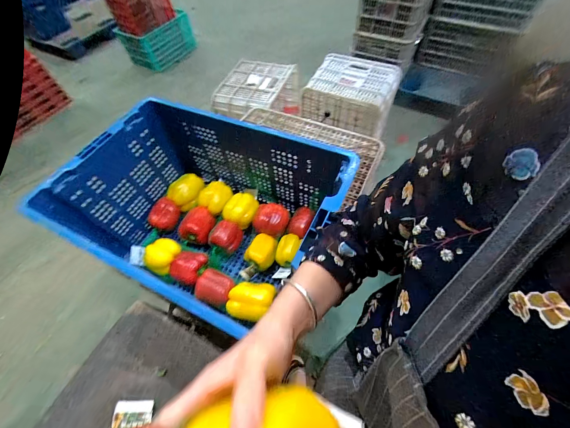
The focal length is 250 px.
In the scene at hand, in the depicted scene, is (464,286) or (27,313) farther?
(27,313)

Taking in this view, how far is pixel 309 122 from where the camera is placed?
110.1 cm

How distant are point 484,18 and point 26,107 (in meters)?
3.082

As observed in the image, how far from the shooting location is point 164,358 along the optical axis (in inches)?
17.08

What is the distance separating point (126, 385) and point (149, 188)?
0.507 meters

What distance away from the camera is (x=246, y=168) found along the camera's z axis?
0.731 m

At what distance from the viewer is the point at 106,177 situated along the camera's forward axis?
0.614 m

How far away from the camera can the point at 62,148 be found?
1938 mm

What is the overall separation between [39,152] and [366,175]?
2334 millimetres

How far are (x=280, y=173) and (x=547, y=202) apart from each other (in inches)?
22.40

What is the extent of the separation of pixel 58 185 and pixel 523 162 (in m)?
0.729

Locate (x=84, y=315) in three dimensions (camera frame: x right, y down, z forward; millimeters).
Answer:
(-1064, 537, 1333)

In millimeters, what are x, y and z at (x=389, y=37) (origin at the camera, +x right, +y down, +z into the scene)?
(679, -1144, 1630)

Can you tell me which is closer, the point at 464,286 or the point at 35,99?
the point at 464,286

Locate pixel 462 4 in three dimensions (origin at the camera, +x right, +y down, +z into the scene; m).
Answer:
(1.029, -1.211, 1.451)

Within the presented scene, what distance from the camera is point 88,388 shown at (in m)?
0.413

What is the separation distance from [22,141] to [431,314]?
2.567m

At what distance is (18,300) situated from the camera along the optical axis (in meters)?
1.324

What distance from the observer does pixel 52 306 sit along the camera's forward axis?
1347mm

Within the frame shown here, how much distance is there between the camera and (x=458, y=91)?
203.0cm

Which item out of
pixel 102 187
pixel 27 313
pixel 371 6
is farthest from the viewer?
pixel 371 6

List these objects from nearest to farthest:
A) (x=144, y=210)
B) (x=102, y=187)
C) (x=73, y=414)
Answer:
(x=73, y=414) < (x=102, y=187) < (x=144, y=210)

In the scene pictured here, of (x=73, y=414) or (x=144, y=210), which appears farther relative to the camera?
(x=144, y=210)
